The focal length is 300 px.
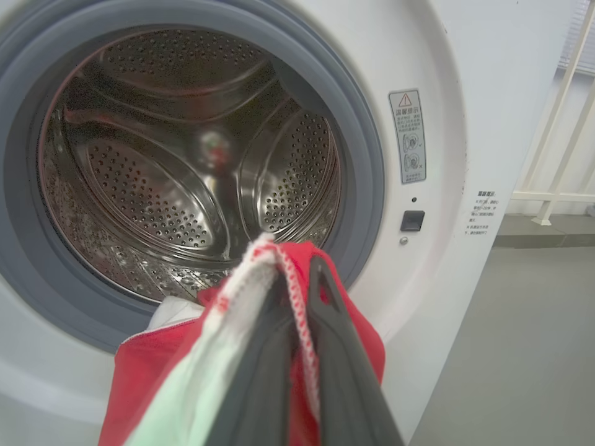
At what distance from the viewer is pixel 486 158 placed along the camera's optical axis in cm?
26.4

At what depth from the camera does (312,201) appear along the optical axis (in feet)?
2.10

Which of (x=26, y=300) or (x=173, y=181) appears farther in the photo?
(x=173, y=181)

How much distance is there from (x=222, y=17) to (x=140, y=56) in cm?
39.2

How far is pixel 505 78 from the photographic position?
0.782 ft

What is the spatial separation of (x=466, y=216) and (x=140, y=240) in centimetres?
58.3

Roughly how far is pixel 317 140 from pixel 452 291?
37.7 centimetres

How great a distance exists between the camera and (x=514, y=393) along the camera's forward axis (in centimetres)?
64.1

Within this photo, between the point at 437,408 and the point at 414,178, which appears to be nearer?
the point at 414,178

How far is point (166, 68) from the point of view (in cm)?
51.3

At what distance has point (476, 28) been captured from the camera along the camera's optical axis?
0.22 m

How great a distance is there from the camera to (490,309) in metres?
0.93

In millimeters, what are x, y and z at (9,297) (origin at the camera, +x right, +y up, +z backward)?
(-240, -61, -243)

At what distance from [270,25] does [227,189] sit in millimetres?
418

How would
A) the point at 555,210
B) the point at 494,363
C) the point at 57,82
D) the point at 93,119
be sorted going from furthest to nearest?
the point at 555,210
the point at 494,363
the point at 93,119
the point at 57,82

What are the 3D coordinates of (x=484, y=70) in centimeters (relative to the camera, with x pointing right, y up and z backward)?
(14.6, 11.9, -23.2)

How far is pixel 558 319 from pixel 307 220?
0.90 m

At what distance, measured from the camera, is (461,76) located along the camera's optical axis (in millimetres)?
231

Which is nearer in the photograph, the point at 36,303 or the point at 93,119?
the point at 36,303

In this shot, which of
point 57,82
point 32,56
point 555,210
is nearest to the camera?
point 32,56

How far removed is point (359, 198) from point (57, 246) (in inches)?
11.57

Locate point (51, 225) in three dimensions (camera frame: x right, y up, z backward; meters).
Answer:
(-0.240, -0.003, -0.292)

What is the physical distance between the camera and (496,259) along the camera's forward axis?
1.24 m
